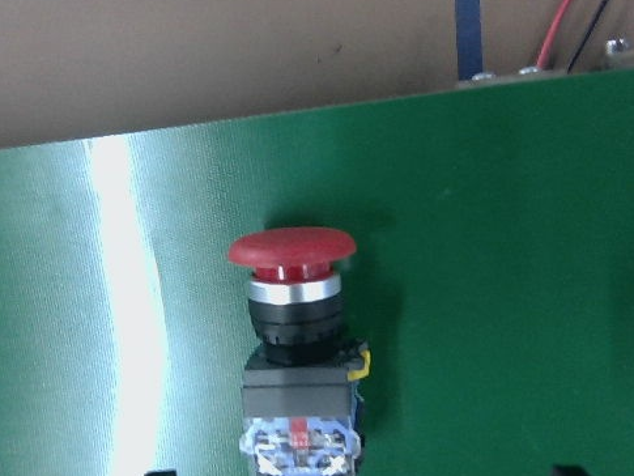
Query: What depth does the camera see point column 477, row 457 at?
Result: 20.4 cm
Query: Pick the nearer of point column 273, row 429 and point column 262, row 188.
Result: point column 273, row 429
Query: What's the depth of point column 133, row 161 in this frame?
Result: 20.9 cm
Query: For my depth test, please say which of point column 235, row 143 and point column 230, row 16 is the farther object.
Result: point column 230, row 16
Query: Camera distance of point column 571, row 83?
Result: 19.0 cm
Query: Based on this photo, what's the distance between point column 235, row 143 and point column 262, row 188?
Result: 1.7 cm
